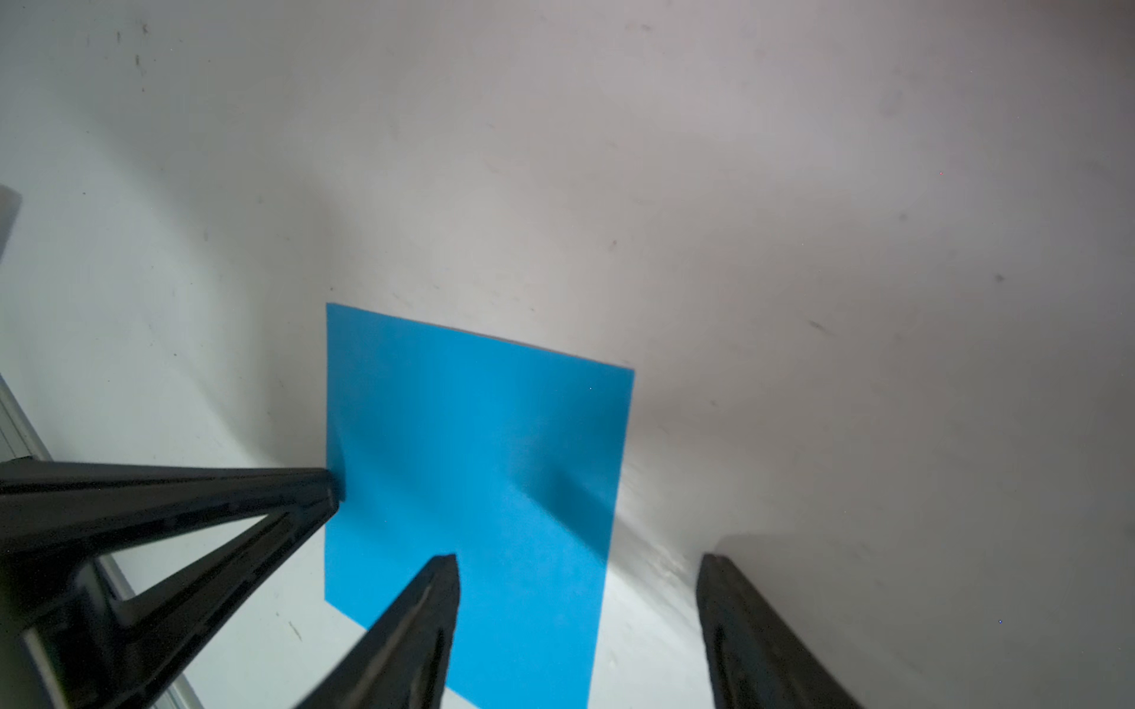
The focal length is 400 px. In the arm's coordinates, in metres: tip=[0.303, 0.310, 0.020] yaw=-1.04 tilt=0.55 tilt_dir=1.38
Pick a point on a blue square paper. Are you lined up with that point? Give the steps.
Blue square paper: at (479, 429)
Spot straight below the gripper: (596, 546)
Offset right in the image ≈ -0.037 m
Offset up in the image ≈ 0.025 m
Image right, in the arm's axes = (cos(yaw), sin(yaw)) = (cos(-1.04), sin(-1.04)) = (0.506, -0.862)
Image up, in the arm's axes = (-sin(yaw), cos(yaw)) = (0.862, 0.506)
Move = offset right × image right + offset up × image up = -0.037 × (0.506, -0.862) + 0.025 × (0.862, 0.506) = (0.003, 0.045) m
New position = tip + move = (0.303, 0.310) + (0.003, 0.045) = (0.306, 0.355) m
Length of the move = √(0.003² + 0.045²) = 0.045 m
Lined up (within 0.02 m)? 0.045 ≥ 0.02, so no
